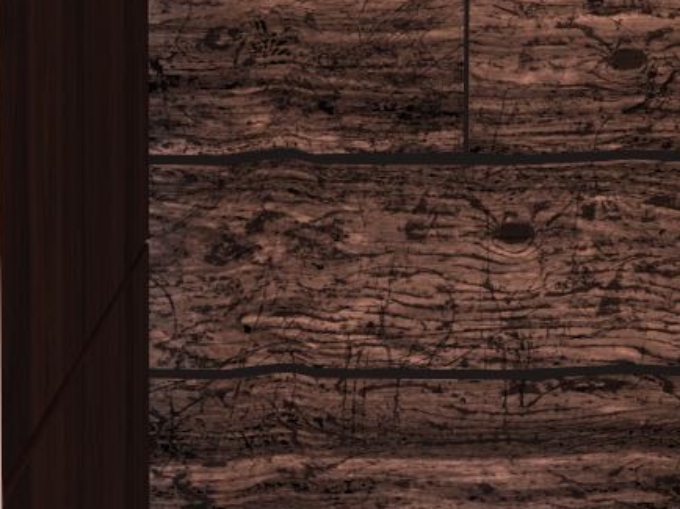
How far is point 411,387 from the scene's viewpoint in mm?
1264

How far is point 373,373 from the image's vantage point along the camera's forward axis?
4.13ft

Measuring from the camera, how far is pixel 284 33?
1.22m

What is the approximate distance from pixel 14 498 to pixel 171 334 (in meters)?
0.89

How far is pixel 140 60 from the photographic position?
0.88 metres

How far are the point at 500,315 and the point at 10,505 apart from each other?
3.11ft

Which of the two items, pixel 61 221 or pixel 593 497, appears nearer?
pixel 61 221

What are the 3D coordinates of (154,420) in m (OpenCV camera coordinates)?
(-0.17, 0.15, 1.25)

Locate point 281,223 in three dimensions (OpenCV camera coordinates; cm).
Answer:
(-5, -3, 123)

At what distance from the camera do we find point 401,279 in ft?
4.10

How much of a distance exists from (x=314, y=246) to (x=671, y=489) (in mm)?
392

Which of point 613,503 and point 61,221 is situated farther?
point 613,503

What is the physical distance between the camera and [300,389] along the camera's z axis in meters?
1.26

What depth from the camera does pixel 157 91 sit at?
121 centimetres

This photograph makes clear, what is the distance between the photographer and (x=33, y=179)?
14.8 inches

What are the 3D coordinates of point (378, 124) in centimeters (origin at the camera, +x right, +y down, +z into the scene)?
(3, -12, 123)

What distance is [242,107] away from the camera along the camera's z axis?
1221 mm

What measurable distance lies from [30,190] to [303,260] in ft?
2.86

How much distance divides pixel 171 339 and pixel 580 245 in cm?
37

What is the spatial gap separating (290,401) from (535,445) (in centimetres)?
22
